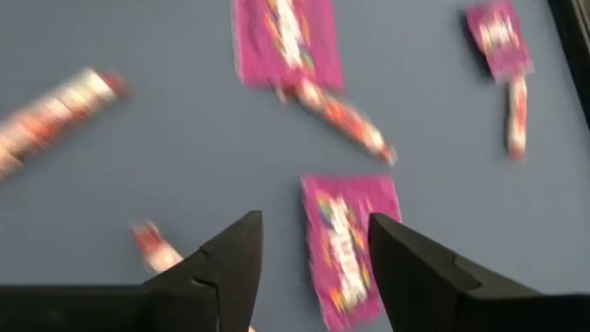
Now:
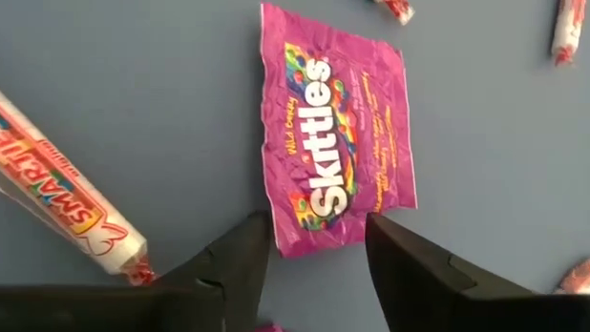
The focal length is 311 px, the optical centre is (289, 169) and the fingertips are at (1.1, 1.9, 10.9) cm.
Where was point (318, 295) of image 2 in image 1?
out of view
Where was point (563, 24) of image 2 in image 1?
[512, 124]
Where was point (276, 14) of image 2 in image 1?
[312, 184]
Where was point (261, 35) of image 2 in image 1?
[305, 199]
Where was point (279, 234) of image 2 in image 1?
[326, 317]
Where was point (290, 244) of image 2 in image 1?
[334, 323]
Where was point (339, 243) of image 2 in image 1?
[364, 319]
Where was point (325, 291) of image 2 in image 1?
out of view
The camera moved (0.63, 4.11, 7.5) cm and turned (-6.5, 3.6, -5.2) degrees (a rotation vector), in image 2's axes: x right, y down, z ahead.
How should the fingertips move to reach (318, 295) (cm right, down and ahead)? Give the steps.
Match in image 1: out of view, so can't triangulate
Estimated depth ~ 11.6 cm
Right of the camera = (x - centre x) * depth / focal length = (318 - 289) * 11.6 / 311 = 1.1 cm
Down from the camera = (y - centre y) * depth / focal length = (295 - 169) * 11.6 / 311 = 4.7 cm
Offset = (right, down, depth) - fingertips = (1.1, 4.7, 11.6) - (1.1, 1.9, 10.9) = (0.0, 2.8, 0.7) cm
Between the fingers? no
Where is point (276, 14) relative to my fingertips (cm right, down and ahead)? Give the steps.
Match in image 1: (312, 184)
Lens distortion: small
Corrected for the turn = (312, 184) rotated by (6.5, -3.6, 5.2) degrees = (293, 150)
Shift in y = 150 - 14 = 136 px
Pixels from centre = 150 - 169 = -19 px
Depth = (focal length * move down - pixels from centre * move ahead) / shift = (311 * 4.11 - (-19) * 7.5) / 136 = (1278.21 - (-142.5)) / 136 = 1420.71 / 136 = 10.4 cm
Right of the camera = (x - centre x) * depth / focal length = (276 - 289) * 10.4 / 311 = -0.4 cm
Down from the camera = (y - centre y) * depth / focal length = (14 - 169) * 10.4 / 311 = -5.2 cm
Offset = (right, down, depth) - fingertips = (-0.4, -5.2, 10.4) - (1.1, 1.9, 10.9) = (-1.5, -7.1, -0.5) cm
Between the fingers? no
